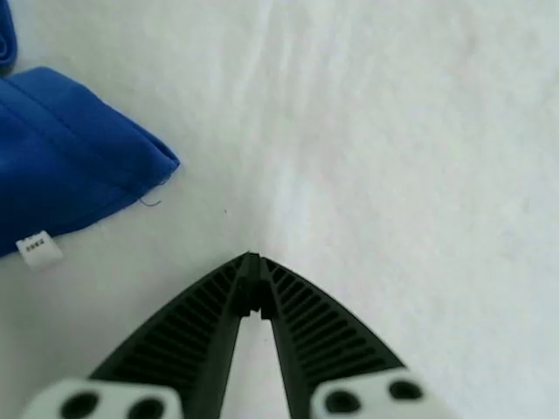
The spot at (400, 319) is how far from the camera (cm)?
approximately 13.3 cm

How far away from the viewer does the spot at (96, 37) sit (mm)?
approximately 136 mm

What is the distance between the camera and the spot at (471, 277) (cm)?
approximately 12.9 cm

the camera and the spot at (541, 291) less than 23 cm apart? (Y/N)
Y

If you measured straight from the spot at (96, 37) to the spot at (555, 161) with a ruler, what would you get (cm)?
approximately 15.6 cm

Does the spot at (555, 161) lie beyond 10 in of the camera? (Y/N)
N

